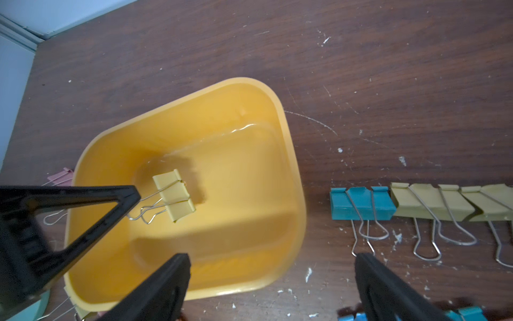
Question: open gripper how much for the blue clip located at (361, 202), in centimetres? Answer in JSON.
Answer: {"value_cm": 3.0}

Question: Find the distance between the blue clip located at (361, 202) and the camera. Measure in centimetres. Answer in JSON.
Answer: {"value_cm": 16.7}

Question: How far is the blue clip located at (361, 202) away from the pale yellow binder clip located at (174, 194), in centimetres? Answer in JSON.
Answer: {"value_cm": 20.4}

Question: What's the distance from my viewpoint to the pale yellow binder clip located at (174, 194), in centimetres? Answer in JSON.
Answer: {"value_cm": 21.8}

